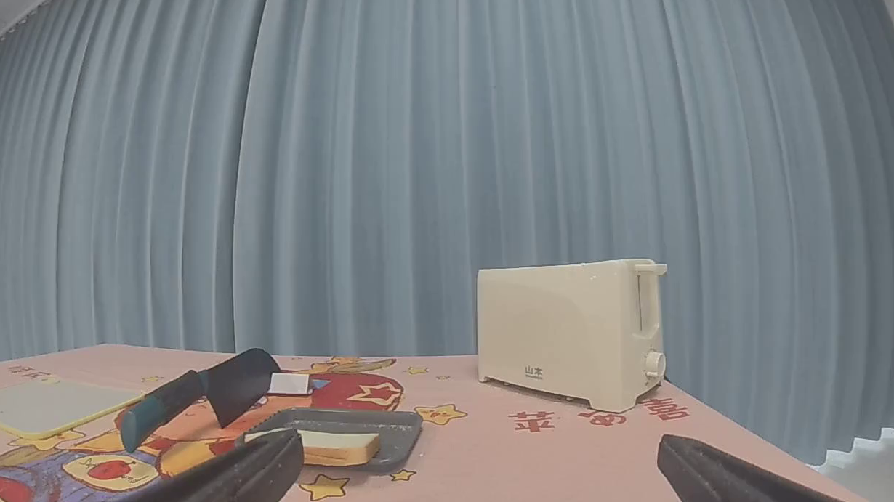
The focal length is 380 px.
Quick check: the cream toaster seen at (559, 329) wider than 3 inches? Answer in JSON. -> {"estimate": true}
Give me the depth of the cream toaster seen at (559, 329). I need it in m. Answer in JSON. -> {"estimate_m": 0.405}
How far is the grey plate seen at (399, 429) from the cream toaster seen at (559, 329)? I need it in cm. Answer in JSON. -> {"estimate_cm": 19.6}
